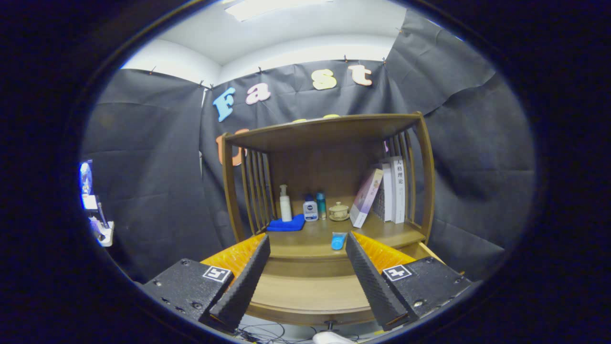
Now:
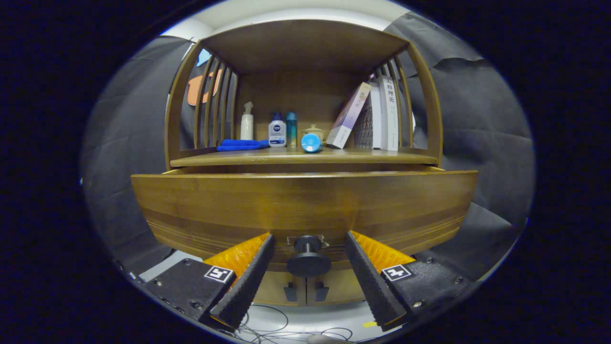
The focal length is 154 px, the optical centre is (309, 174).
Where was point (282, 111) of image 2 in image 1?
[312, 192]
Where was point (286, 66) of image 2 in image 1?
[308, 145]
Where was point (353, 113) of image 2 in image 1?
[369, 201]
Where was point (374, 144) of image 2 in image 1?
[386, 219]
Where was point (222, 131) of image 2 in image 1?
[265, 207]
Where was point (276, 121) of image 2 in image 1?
[309, 202]
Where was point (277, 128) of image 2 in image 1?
[310, 207]
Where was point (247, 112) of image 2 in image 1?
[283, 193]
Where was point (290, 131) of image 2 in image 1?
[321, 206]
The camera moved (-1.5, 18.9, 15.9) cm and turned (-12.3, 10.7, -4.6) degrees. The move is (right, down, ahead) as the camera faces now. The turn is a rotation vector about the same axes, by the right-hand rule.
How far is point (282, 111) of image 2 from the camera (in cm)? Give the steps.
Match in image 1: (312, 192)
Lens distortion: too large to triangulate
Estimated depth ≈ 51.3 cm
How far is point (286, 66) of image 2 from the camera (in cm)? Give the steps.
Match in image 1: (308, 145)
Lens distortion: too large to triangulate
Estimated depth ≈ 42.9 cm
